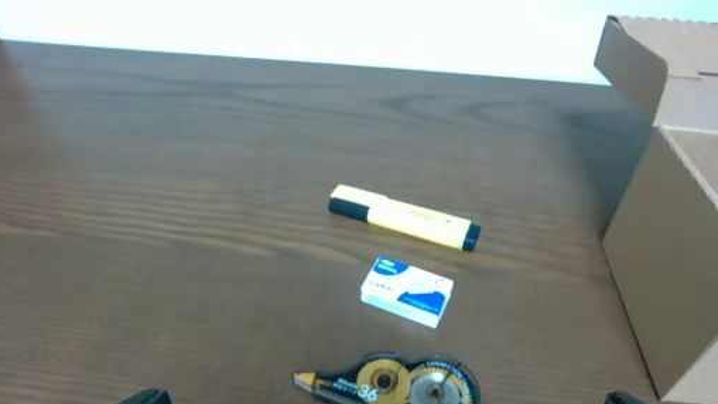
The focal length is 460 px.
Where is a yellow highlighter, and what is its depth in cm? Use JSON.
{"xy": [450, 230], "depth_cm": 33.6}
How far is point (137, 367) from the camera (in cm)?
25.6
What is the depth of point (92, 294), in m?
0.29
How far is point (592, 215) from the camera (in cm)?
37.8
